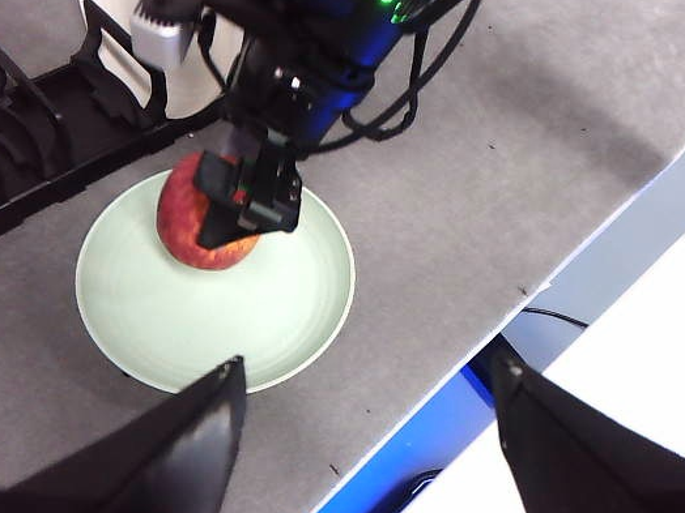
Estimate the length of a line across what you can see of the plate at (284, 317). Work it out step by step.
Real size ~ 19.7 cm
Opposite edges: (75, 268), (350, 307)
Size in the image = sqrt((350 - 75)**2 + (307 - 268)**2) = 278 px
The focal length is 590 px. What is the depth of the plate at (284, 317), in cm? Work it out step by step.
Distance from the camera = focal length * real size / size in the image = 590 * 19.7 / 278 = 41.8 cm
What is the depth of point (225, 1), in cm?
27.9
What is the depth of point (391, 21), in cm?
27.8
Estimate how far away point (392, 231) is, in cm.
51.7
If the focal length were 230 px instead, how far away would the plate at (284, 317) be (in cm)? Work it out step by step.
Distance from the camera = focal length * real size / size in the image = 230 * 19.7 / 278 = 16.3 cm
